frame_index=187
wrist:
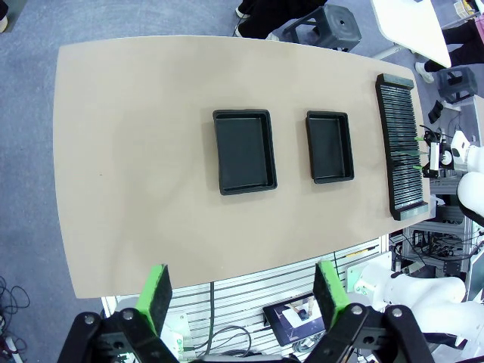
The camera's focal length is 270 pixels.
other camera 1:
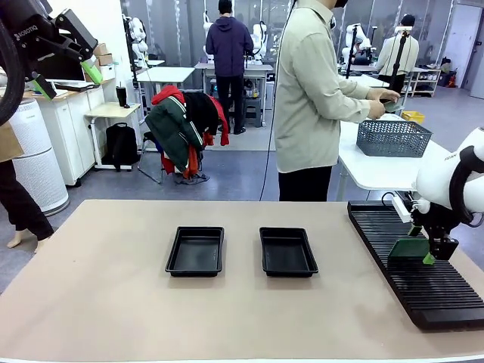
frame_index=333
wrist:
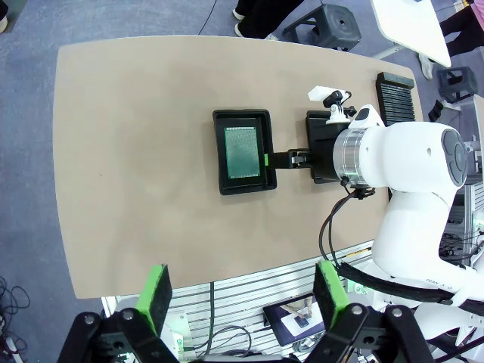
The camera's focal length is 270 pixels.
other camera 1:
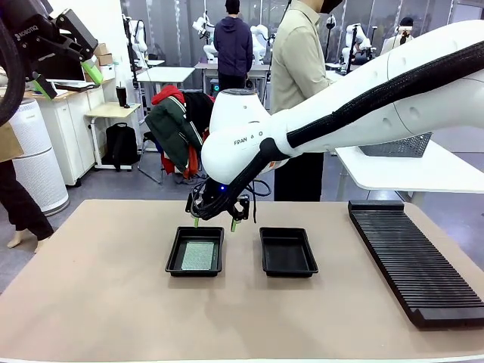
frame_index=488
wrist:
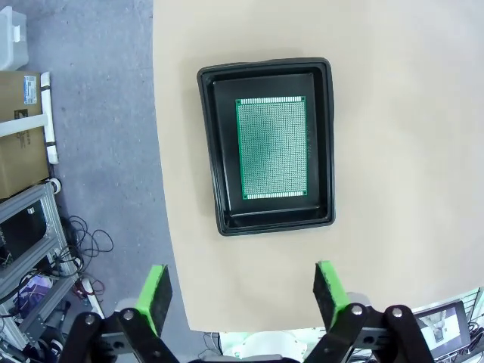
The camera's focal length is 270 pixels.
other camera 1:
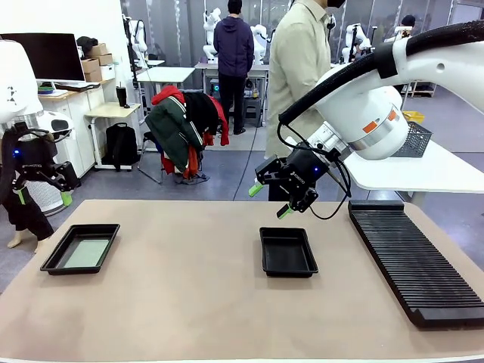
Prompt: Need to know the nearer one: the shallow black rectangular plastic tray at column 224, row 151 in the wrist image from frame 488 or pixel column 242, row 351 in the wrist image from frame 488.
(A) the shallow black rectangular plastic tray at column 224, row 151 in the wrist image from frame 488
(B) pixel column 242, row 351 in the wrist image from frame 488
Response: (A) the shallow black rectangular plastic tray at column 224, row 151 in the wrist image from frame 488

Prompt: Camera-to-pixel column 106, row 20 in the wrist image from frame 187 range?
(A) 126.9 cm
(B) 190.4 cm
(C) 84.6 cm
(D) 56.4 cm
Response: (A) 126.9 cm

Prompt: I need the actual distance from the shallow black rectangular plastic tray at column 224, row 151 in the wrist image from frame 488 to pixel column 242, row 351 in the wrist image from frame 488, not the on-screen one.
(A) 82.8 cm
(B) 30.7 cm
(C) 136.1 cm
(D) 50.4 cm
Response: (D) 50.4 cm

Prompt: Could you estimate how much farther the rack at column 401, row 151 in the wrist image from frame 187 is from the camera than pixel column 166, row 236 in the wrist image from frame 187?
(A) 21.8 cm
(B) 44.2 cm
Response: (A) 21.8 cm

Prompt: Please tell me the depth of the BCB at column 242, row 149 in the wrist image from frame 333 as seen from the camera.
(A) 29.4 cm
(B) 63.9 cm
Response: (B) 63.9 cm

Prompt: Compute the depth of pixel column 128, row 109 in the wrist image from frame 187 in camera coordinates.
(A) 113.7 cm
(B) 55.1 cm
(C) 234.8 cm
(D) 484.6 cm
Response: (B) 55.1 cm

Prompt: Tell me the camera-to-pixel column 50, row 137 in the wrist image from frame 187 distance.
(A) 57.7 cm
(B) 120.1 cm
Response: (B) 120.1 cm

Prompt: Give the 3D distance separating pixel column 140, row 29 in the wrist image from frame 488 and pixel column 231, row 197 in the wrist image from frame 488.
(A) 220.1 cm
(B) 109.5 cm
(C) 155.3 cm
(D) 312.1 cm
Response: (B) 109.5 cm

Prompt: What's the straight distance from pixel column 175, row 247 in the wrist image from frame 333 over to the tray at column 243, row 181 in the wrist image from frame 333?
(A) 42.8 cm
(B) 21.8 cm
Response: (B) 21.8 cm

